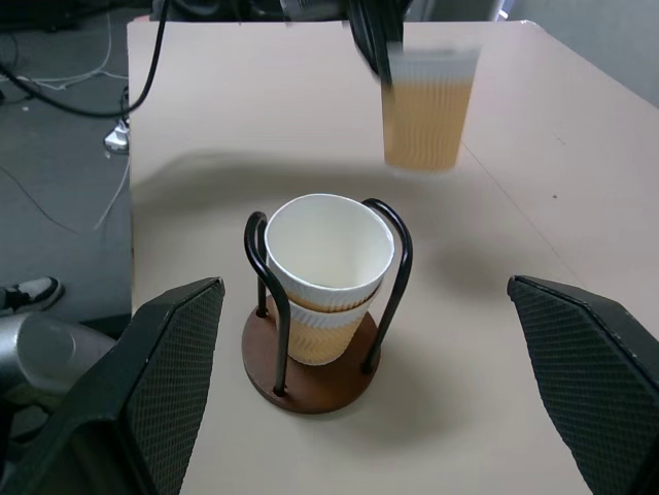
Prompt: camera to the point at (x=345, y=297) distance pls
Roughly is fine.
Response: Roughly 209 mm from the viewpoint.

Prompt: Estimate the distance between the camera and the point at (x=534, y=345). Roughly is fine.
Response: Close to 93 mm.

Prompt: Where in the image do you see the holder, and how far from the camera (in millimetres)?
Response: (x=314, y=376), 285 mm

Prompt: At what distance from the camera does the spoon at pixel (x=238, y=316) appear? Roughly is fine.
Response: I can't tell, because I don't see any spoon.

